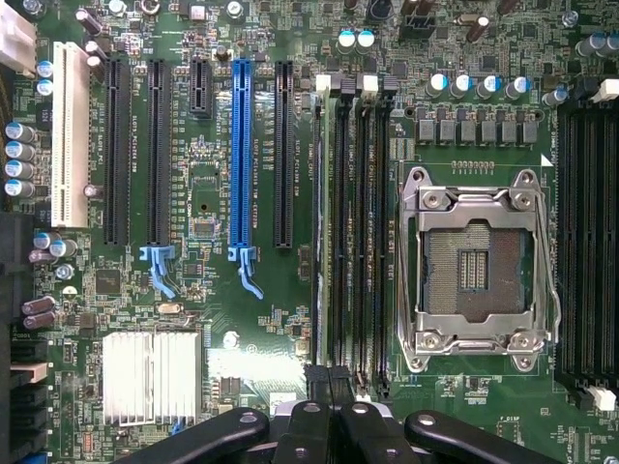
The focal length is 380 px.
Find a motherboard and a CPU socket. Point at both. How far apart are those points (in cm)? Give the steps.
Motherboard: pixel (258, 190), depth ≈ 19.2 cm
CPU socket: pixel (474, 248), depth ≈ 19.1 cm
Offset in the image plane ≈ 11.2 cm
Depth offset = 19.2 − 19.1 = 0.1 cm
Distance = √(offset in the image plane² + depth offset²) = √(11.2² + 0.1²) = 11.2 cm
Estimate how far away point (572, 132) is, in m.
0.192
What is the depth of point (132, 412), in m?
0.181
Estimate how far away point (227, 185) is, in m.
0.192
